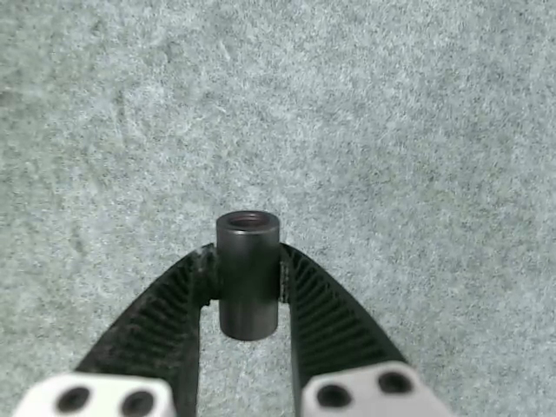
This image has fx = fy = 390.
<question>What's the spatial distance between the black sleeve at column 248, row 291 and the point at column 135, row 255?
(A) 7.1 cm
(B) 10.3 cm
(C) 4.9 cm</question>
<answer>(B) 10.3 cm</answer>
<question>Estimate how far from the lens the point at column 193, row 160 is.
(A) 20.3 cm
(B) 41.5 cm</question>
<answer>(A) 20.3 cm</answer>
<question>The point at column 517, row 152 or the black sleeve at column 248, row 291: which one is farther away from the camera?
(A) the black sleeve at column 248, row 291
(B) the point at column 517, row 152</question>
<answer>(B) the point at column 517, row 152</answer>
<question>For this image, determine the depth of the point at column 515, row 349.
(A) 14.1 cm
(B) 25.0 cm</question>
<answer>(B) 25.0 cm</answer>
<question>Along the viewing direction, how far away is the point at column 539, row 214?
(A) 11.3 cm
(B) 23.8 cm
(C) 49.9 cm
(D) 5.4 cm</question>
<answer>(B) 23.8 cm</answer>
